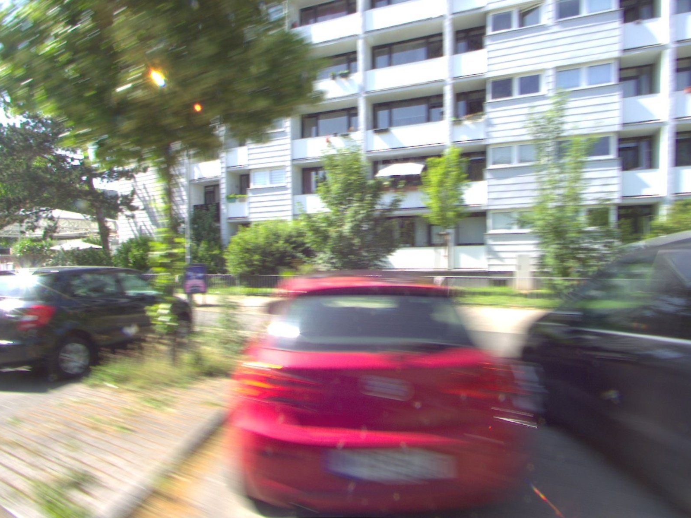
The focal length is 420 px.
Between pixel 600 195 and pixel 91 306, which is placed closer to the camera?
pixel 91 306

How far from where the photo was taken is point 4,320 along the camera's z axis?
210 inches

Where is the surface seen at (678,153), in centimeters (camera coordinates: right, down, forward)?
(1282, -390, 1646)

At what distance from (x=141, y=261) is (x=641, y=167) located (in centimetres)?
2210

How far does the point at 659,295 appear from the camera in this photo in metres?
2.63

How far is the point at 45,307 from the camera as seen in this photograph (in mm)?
5346

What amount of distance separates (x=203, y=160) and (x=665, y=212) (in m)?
17.0

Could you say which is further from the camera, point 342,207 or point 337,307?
point 342,207

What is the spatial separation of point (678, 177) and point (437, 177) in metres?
9.17

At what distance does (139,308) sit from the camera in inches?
270

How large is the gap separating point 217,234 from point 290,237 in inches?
295

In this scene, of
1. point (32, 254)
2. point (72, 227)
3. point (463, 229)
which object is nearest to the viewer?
point (463, 229)

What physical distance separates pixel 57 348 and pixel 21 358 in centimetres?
39

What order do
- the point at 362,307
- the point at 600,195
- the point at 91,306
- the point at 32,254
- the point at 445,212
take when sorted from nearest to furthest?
the point at 362,307 → the point at 91,306 → the point at 445,212 → the point at 600,195 → the point at 32,254

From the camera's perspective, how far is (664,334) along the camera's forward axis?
2.54 metres

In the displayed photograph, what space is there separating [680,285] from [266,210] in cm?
2050

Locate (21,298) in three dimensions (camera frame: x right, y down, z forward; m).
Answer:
(-4.14, 0.49, 5.39)

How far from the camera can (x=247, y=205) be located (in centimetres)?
2248

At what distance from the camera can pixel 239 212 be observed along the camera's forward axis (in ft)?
74.3

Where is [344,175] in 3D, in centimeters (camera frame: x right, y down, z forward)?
(-4, -273, 1453)

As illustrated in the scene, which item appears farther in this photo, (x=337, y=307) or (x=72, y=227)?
(x=72, y=227)

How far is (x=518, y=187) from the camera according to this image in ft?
57.3

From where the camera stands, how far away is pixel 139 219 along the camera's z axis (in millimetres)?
29428
